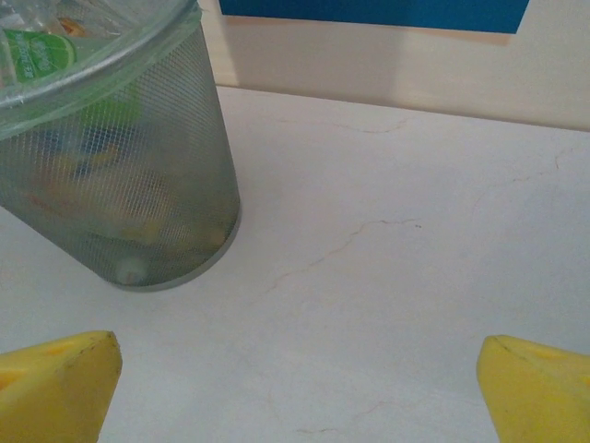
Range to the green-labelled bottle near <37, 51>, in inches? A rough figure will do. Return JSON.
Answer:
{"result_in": 9}
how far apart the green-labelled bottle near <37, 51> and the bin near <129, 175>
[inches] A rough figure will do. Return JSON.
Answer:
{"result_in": 4}
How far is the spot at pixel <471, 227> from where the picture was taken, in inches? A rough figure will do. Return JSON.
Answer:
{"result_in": 17}
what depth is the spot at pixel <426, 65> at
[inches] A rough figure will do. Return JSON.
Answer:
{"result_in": 21}
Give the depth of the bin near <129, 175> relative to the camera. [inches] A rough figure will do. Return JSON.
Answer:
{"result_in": 11}
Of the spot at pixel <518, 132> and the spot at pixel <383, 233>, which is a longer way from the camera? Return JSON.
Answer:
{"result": "spot at pixel <518, 132>"}
